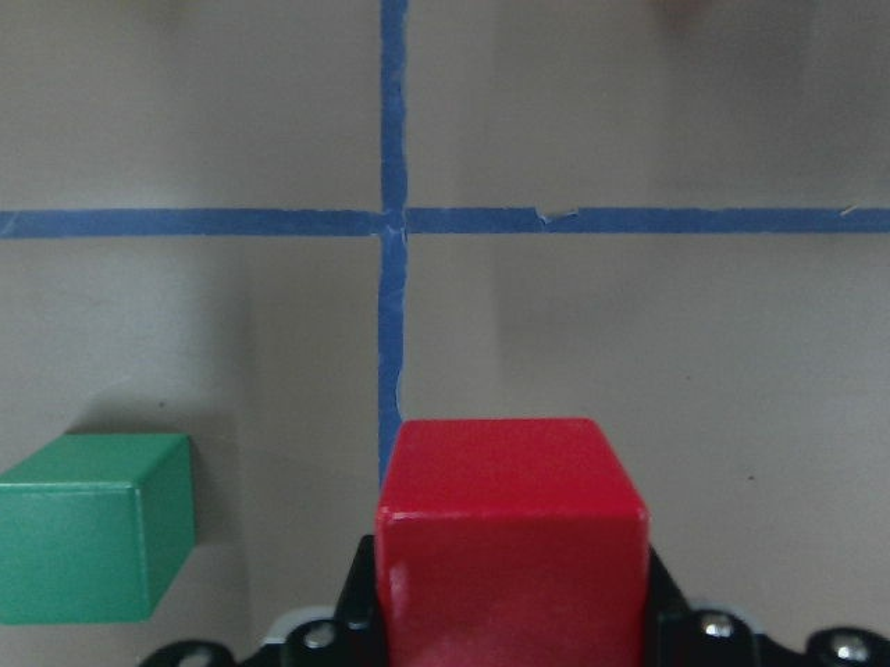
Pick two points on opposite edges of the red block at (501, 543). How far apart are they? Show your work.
Physical size ≈ 5.3 cm
Edges: (376, 543), (647, 543)
Size in pixels = 647 - 376 = 271 px
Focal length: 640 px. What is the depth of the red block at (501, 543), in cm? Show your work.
Distance from the camera = focal length × physical size / size in pixels = 640 × 5.3 / 271 = 12.5 cm
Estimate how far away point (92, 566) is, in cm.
20.7
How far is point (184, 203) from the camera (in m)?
0.237
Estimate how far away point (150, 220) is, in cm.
23.7
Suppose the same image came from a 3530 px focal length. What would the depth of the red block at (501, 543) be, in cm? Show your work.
Distance from the camera = focal length × physical size / size in pixels = 3530 × 5.3 / 271 = 69.0 cm
